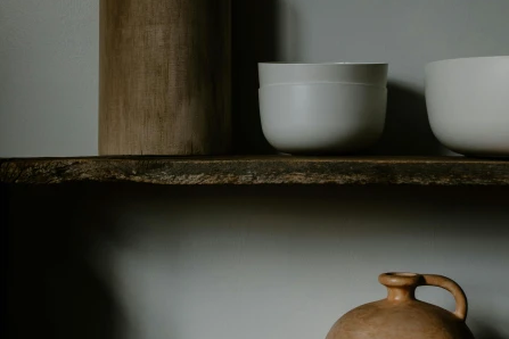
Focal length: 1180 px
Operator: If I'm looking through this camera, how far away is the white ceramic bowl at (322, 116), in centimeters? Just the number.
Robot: 111.5
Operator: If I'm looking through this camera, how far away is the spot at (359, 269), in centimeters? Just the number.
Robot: 125.4
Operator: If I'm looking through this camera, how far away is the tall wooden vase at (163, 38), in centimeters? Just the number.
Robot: 113.5
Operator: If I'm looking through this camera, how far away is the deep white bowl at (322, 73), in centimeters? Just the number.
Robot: 111.4
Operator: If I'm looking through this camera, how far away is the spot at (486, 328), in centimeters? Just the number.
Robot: 125.2
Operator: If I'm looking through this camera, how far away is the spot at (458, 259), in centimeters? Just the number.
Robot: 125.2
